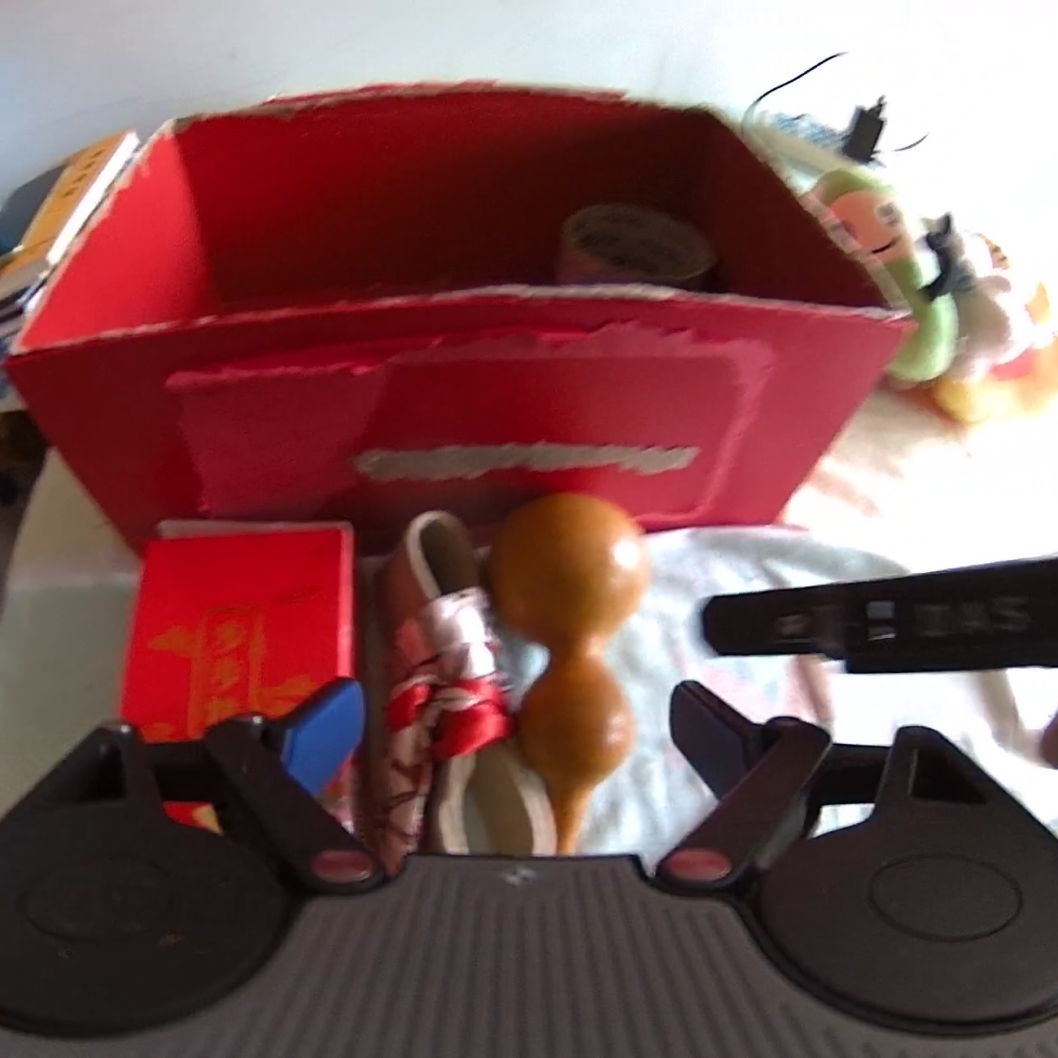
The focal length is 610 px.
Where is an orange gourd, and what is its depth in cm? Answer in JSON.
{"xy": [570, 570], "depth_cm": 19.6}
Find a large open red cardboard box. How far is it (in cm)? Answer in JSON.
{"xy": [424, 424], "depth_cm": 18.0}
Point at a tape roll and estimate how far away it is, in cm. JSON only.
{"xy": [636, 245], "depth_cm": 32.8}
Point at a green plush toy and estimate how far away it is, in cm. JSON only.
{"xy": [912, 269], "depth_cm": 24.9}
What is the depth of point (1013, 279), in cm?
25.9
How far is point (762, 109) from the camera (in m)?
0.535
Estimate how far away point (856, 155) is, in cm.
48.6
